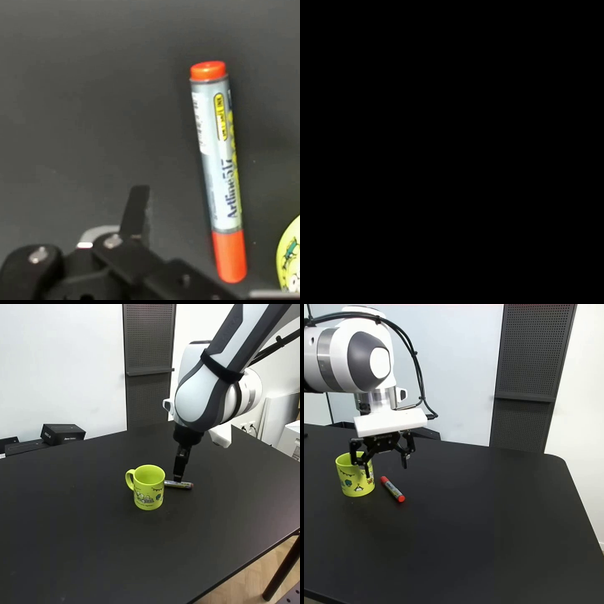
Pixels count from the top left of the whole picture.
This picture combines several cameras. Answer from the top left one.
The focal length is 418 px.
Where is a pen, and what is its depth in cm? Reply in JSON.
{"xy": [223, 168], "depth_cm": 21.9}
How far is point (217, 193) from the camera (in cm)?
22.5
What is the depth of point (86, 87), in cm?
22.4
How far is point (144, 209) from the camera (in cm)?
13.6
